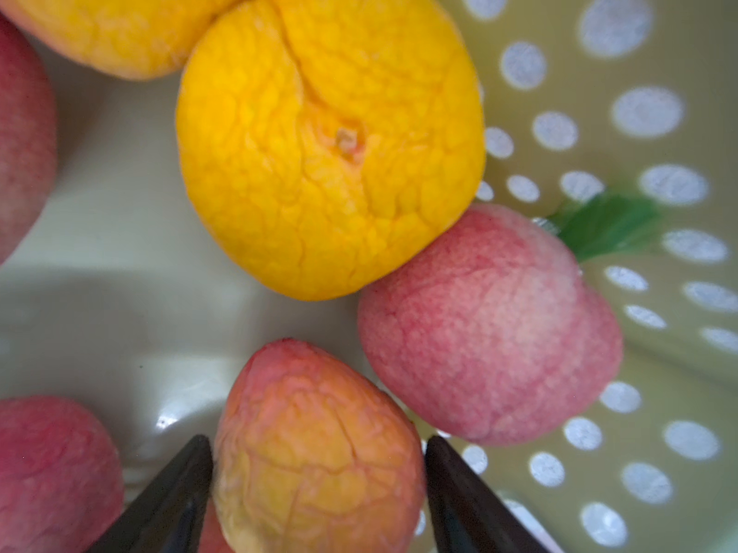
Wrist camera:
How far from the camera would you say the orange-red peach at (318, 411) is? (in centimetres) Use a full sentence.
Answer:
The scene depth at the orange-red peach at (318, 411) is 8.0 cm.
How far away does the spot at pixel (275, 499) sit from the point where this was shot? (in centimetres) Use a full sentence.
Answer:
The spot at pixel (275, 499) is at a depth of 6.9 cm.
How far back from the lens is the spot at pixel (569, 317)? (in centimetres) Use a full sentence.
Answer:
As far as I can tell, the spot at pixel (569, 317) is 8.1 cm from the camera.
The orange-red peach at (318, 411) to the spot at pixel (271, 475), how far? (in centimetres) Use a full sentence.
Answer:
The distance separating the orange-red peach at (318, 411) and the spot at pixel (271, 475) is roughly 1.7 cm.
Range to the spot at pixel (659, 317)? (in centimetres) Use a full sentence.
Answer:
The image puts the spot at pixel (659, 317) at a depth of 8.8 cm.
Camera distance of the spot at pixel (336, 531)? (in centimetres) Use a full sentence.
Answer:
The range from the camera to the spot at pixel (336, 531) is 6.8 cm.
